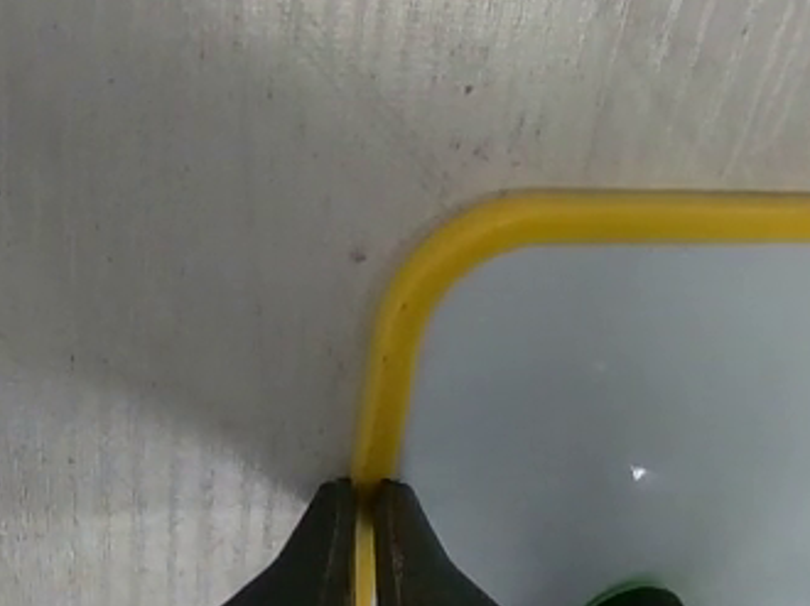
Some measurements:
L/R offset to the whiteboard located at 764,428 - Right: 8 cm
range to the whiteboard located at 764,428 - 17 cm
